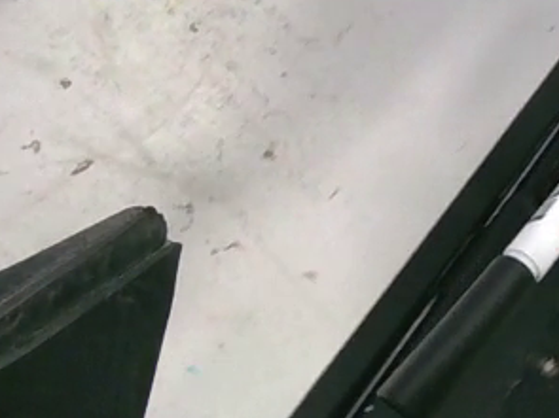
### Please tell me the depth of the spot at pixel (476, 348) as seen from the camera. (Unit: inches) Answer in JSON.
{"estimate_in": 6.2}

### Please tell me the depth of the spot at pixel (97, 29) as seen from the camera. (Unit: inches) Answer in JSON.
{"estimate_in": 17.4}

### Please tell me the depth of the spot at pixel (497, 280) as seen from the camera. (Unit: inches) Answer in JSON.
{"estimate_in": 6.5}

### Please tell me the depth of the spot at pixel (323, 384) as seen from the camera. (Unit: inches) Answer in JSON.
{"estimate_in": 16.8}

